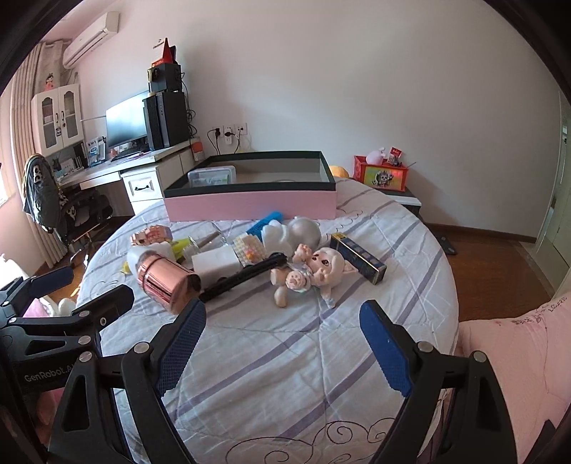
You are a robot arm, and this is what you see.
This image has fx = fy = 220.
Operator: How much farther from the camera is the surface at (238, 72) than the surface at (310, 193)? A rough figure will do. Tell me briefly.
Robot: Just about 80 cm.
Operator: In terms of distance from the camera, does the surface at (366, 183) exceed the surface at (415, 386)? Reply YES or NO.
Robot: YES.
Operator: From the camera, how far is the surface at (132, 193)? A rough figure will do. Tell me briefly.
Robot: About 109 cm from the camera.
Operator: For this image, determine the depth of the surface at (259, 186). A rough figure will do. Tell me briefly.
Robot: That's 31 cm.
